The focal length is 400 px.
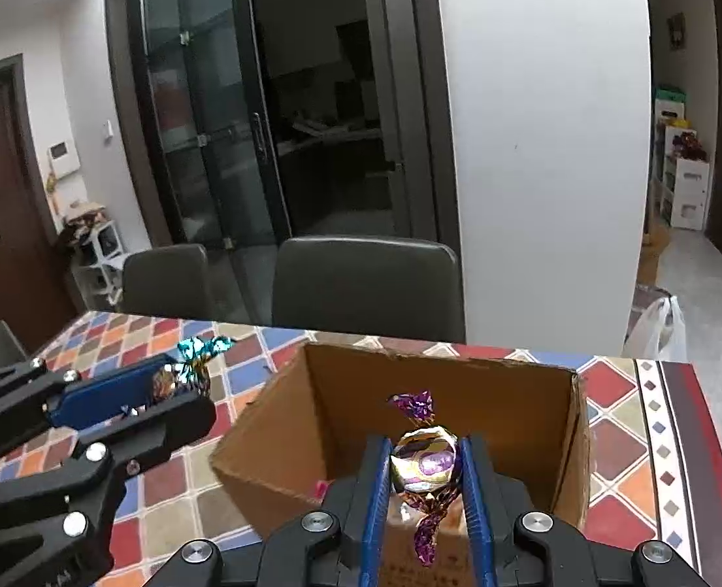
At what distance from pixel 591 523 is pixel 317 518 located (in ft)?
1.059

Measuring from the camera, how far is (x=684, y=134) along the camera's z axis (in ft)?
7.652

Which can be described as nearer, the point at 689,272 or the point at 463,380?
the point at 463,380

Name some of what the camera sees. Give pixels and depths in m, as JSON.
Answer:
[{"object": "box", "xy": [282, 429], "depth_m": 0.314}]

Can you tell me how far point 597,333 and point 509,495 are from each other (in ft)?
4.589

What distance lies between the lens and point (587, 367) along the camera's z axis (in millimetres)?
447

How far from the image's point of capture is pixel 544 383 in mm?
265

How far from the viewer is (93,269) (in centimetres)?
187.0

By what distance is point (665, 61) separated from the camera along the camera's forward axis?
2.710 metres

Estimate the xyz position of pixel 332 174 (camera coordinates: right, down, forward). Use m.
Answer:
(-0.275, -1.078, 3.543)

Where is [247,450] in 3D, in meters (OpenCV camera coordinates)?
(-0.086, 0.110, 0.269)

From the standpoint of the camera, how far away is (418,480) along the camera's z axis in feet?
0.342

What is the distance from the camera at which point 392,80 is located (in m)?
1.339

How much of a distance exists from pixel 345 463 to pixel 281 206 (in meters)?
1.356

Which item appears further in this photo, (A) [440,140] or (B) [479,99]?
(A) [440,140]

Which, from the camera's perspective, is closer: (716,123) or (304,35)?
(716,123)

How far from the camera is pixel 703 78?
1998mm

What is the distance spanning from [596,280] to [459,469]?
127.6cm
